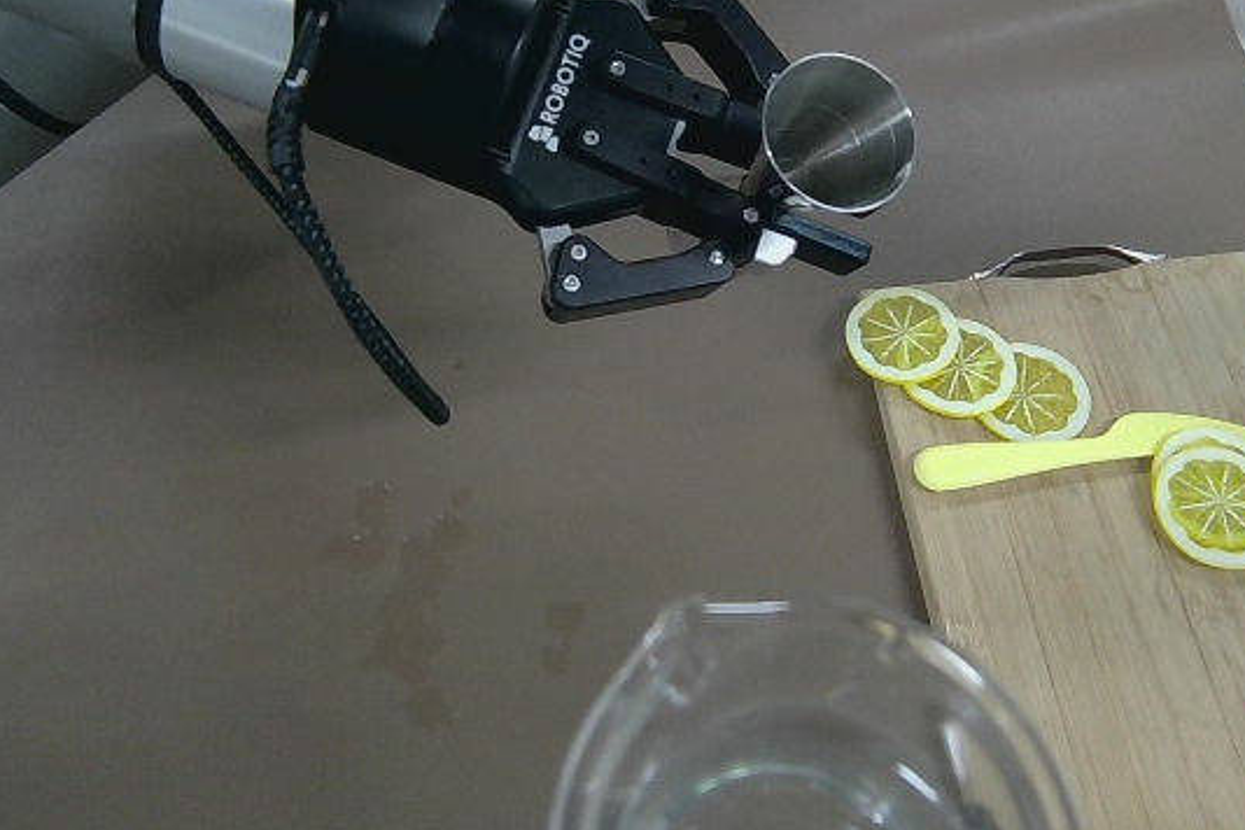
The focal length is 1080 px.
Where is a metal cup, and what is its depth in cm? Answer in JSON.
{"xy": [842, 131], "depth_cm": 37.6}
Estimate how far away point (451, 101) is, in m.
0.333
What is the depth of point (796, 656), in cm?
45.4
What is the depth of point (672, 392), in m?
0.563
